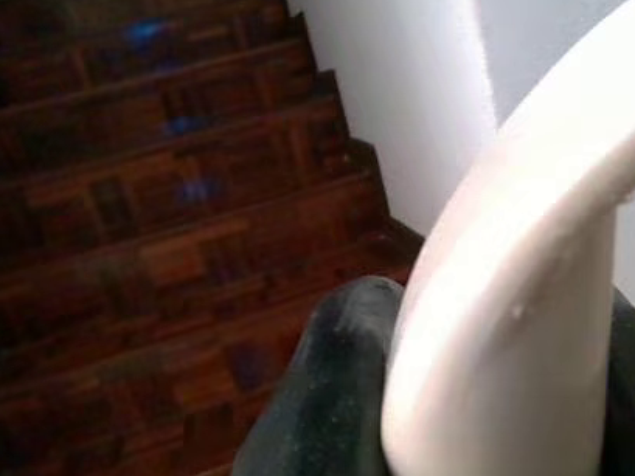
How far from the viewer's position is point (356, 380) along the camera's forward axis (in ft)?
0.206

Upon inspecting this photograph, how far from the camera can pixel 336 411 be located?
0.060 m

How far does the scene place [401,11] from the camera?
0.933 m

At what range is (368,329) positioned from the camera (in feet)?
0.226

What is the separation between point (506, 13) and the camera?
0.720m

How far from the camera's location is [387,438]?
58 millimetres
